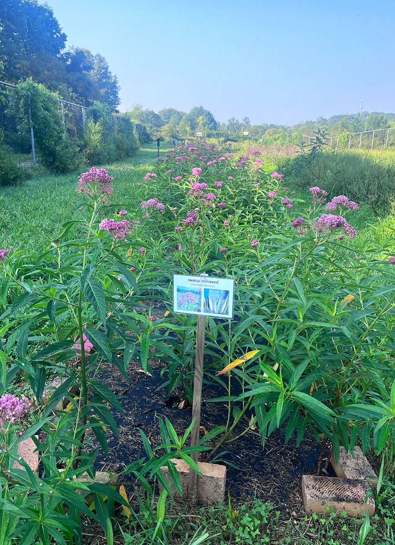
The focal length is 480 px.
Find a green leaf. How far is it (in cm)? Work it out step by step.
Position in the image: (97, 297)
Endpoints: (89, 278), (105, 324)
Span in pixels = sqrt((105 - 89)**2 + (324 - 278)**2) = 49 px
Actual span ~ 11.2 cm
Depth = focal length * actual span / span in pixels = 480 * 11.2 / 49 = 109.7 cm
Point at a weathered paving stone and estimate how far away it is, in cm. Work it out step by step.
Position in the image: (336, 495)
Endpoints: (302, 490), (373, 501)
Span in pixels = sqrt((373 - 302)**2 + (501 - 490)**2) = 72 px
Actual span ~ 21.0 cm
Depth = focal length * actual span / span in pixels = 480 * 21.0 / 72 = 140.0 cm
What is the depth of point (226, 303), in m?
1.249
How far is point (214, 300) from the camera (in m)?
1.255
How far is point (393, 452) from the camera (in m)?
1.533
